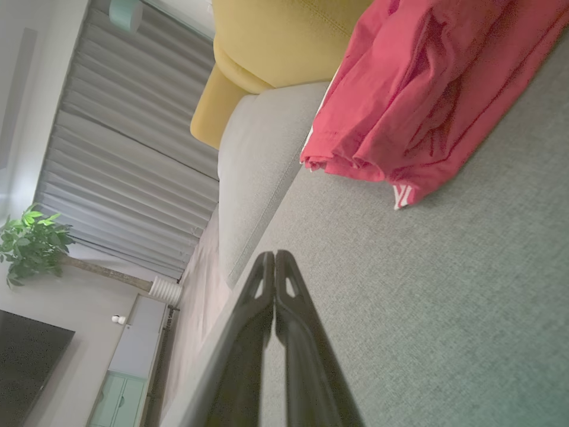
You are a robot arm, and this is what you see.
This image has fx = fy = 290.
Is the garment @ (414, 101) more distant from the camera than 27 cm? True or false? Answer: False.
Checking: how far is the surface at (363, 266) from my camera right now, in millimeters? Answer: About 212 mm from the camera.
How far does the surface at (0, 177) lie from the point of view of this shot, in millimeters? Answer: Depth: 3053 mm.
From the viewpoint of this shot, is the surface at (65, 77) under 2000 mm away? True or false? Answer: False.
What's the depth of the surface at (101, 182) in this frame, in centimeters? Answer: Maybe 368.4 cm.
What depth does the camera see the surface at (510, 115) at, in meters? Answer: 0.168 m.
